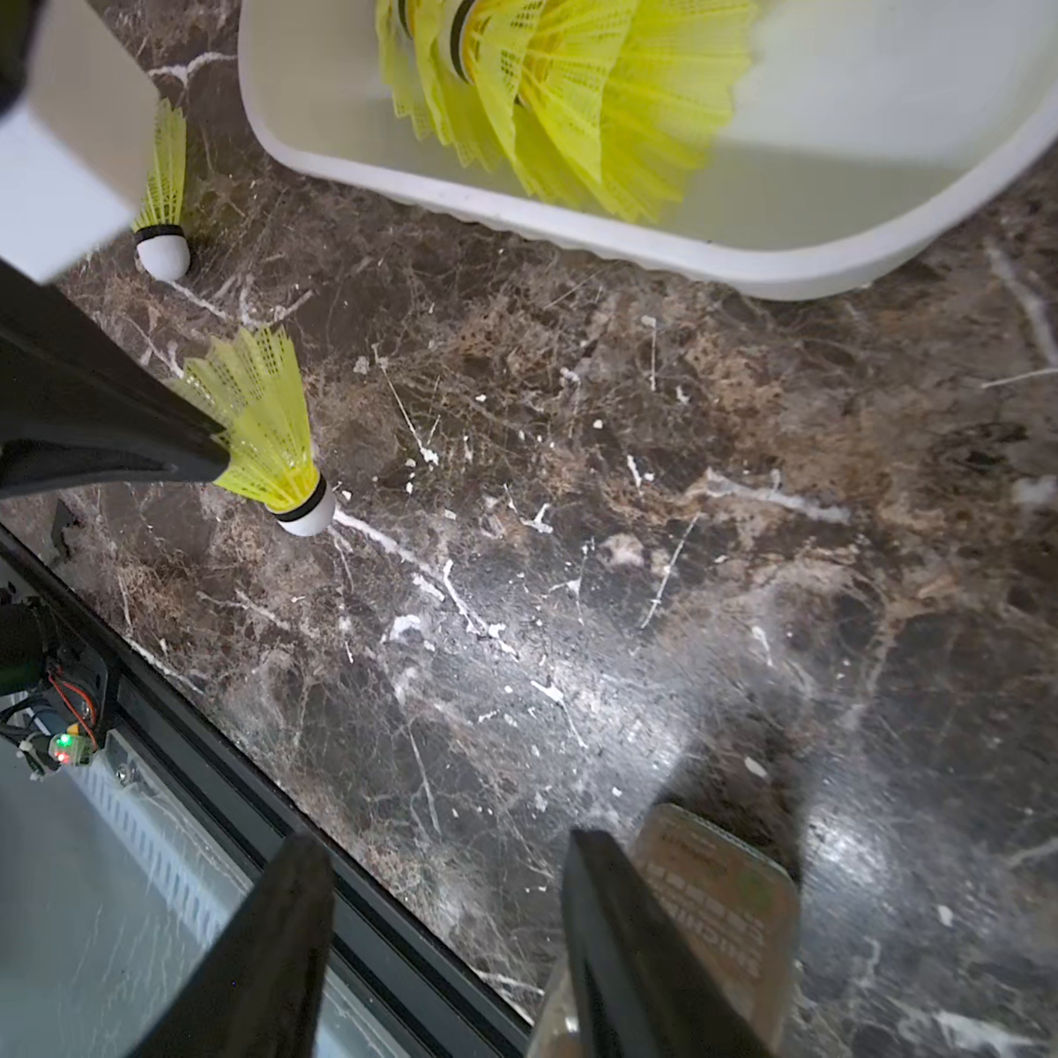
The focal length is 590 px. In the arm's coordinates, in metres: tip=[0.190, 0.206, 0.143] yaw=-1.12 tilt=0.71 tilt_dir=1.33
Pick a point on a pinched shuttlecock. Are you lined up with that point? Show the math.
Pinched shuttlecock: at (259, 420)
Going straight down, the gripper lands at: (667, 670)
Offset right in the picture ≈ -0.121 m
Offset up in the picture ≈ 0.082 m
Picture right, in the arm's axes = (cos(yaw), sin(yaw)) = (cos(-1.12), sin(-1.12)) = (0.436, -0.900)
Picture up, in the arm's axes = (-sin(yaw), cos(yaw)) = (0.900, 0.436)
Move = offset right × picture right + offset up × picture up = -0.121 × (0.436, -0.900) + 0.082 × (0.900, 0.436) = (0.021, 0.145) m
Target = tip + move = (0.190, 0.206) + (0.021, 0.145) = (0.211, 0.351) m
Distance to move = √(0.021² + 0.145²) = 0.147 m
Lined up (within 0.02 m)? 0.147 ≥ 0.02, so no
